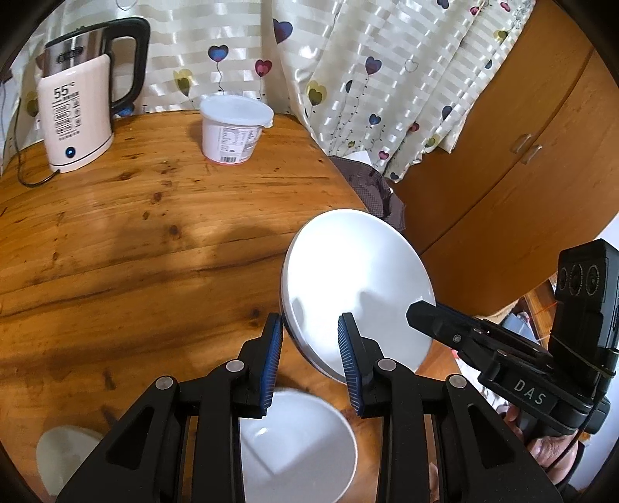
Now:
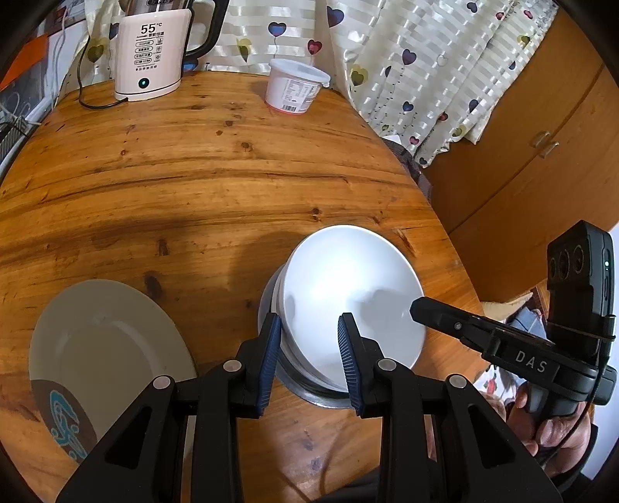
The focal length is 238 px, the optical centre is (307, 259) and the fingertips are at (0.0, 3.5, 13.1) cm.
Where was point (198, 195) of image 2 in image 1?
[129, 314]
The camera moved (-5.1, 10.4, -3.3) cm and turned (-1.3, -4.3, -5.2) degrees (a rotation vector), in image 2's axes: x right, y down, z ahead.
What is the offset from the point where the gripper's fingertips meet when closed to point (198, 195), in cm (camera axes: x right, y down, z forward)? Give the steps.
In image 1: (129, 314)
Lens distortion: too large to triangulate
Depth by eye ≈ 23.2 cm
Right of the camera ≈ -11.8 cm
Down from the camera ≈ -6.9 cm
From the fingertips = (right, down, depth) − fingertips = (-11.8, -6.9, 23.2) − (0.0, 3.5, 13.1) = (-11.8, -10.4, 10.1) cm
Would the fingertips close on that exact spot? no
